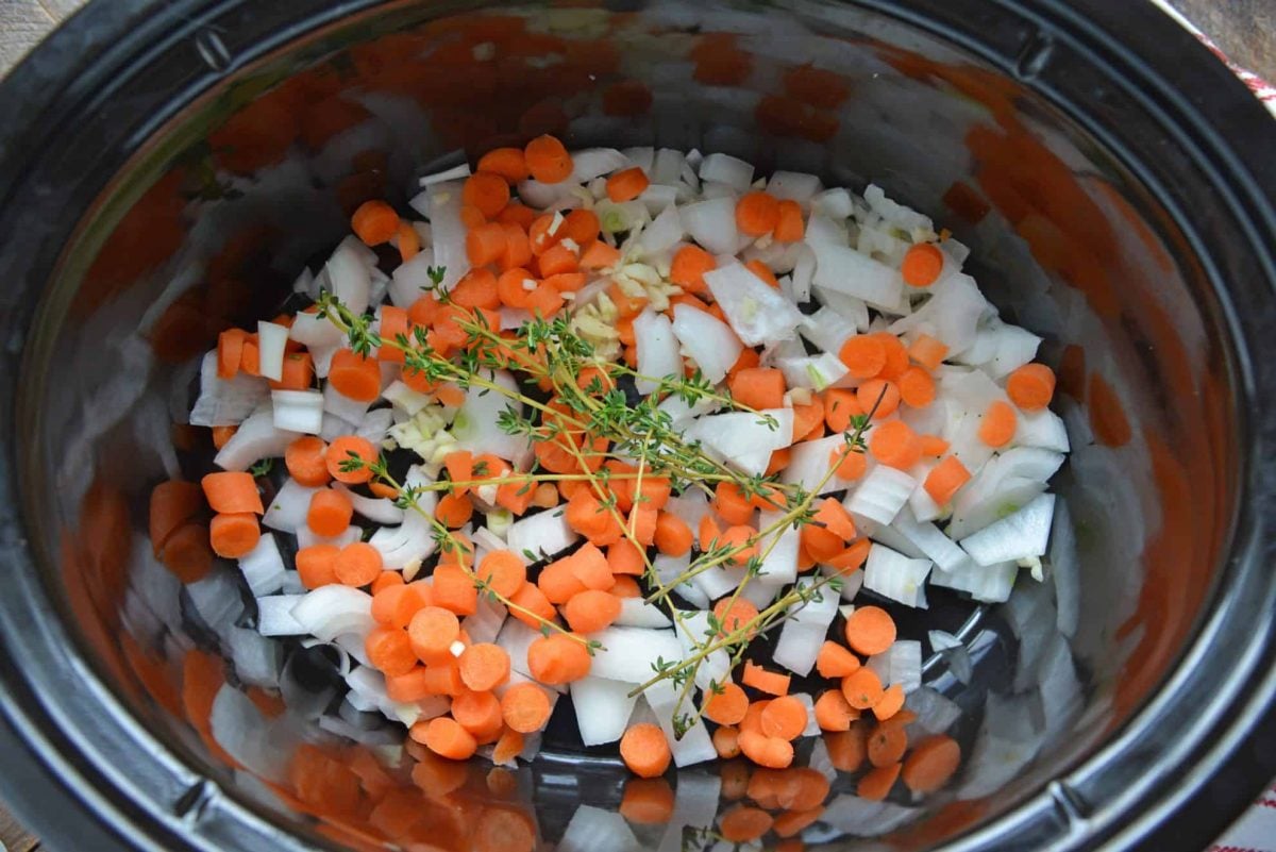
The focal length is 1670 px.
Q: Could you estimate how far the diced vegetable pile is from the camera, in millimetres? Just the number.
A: 426
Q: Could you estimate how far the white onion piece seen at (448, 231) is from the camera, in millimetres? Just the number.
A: 438
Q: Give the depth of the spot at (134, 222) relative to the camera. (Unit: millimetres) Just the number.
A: 385
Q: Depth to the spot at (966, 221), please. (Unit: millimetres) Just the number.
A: 438
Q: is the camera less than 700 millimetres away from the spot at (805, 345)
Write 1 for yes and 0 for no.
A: 1
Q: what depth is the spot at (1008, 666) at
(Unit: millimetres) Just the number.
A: 426
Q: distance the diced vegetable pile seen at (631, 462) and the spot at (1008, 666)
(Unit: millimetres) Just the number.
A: 110
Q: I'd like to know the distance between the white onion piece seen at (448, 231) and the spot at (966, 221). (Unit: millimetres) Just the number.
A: 136
